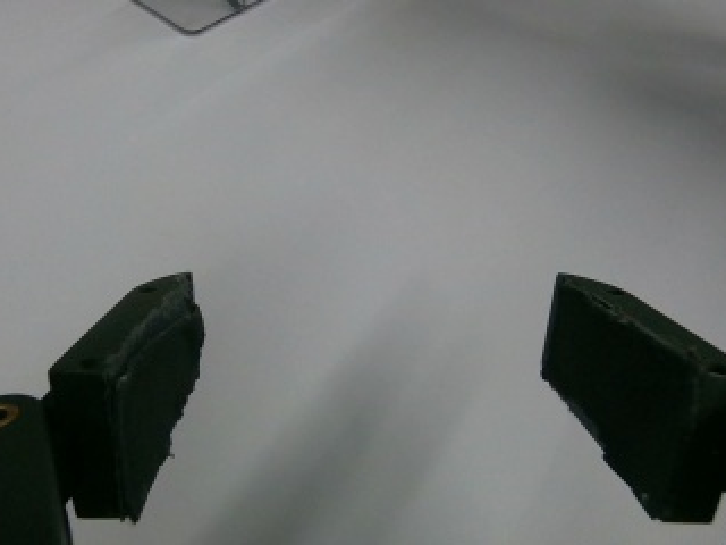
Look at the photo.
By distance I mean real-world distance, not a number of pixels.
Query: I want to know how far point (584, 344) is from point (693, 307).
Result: 17.4 cm
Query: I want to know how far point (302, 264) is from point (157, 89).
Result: 12.9 cm
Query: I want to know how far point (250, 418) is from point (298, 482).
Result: 2.6 cm
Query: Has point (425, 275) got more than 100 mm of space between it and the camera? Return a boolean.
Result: True
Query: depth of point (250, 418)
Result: 16.6 cm
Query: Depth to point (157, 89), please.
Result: 24.5 cm
